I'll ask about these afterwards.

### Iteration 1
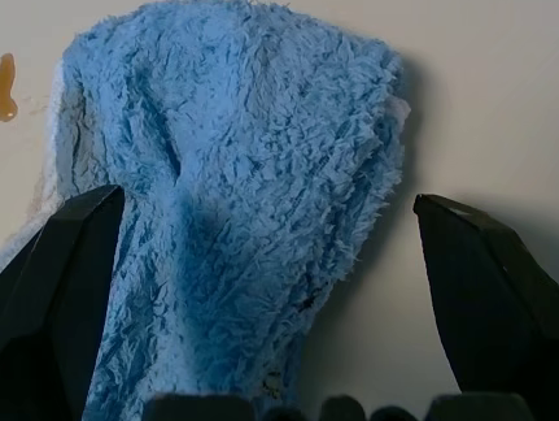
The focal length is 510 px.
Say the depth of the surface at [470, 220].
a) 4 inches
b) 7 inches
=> a)
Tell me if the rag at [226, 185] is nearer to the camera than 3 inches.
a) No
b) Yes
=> a)
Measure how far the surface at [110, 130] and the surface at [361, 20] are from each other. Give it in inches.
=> 3 inches

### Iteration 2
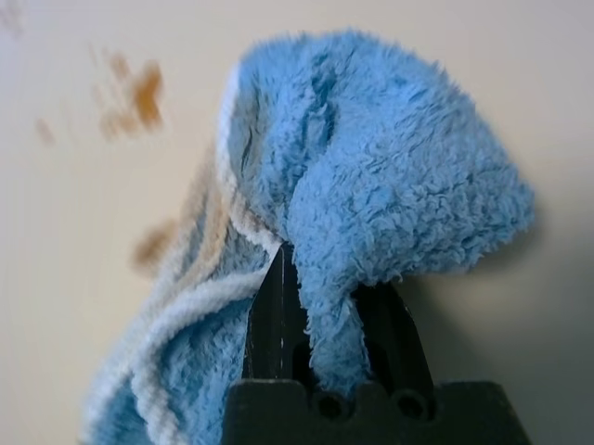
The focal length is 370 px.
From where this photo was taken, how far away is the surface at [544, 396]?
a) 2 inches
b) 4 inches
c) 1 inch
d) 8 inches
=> b)
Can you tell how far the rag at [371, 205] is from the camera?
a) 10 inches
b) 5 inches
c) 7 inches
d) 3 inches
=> d)
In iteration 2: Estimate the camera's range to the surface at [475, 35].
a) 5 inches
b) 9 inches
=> a)
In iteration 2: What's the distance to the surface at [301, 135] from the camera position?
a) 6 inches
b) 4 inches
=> b)
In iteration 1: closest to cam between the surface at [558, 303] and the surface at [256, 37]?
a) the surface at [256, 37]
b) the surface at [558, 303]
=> b)
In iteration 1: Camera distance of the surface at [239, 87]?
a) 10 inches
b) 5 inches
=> b)
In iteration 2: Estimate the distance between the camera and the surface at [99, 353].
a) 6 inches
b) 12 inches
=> a)
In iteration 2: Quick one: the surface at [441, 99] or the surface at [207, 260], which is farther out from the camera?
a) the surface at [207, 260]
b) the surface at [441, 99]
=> a)
